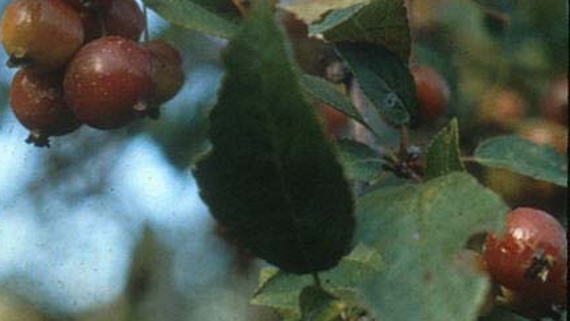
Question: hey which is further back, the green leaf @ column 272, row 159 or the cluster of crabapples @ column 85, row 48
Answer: Looks like the cluster of crabapples.

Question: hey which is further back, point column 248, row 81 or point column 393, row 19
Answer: Looks like point column 393, row 19.

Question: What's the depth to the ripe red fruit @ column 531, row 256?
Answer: 344 millimeters, roughly.

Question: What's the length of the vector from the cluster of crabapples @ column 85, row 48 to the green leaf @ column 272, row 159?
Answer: I'd say 95 millimeters.

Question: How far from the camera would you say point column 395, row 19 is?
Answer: Somewhere near 371 millimeters.

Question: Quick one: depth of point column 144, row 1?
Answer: 384 millimeters from the camera.

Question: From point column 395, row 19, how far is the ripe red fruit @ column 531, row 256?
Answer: They're about 68 millimeters apart.

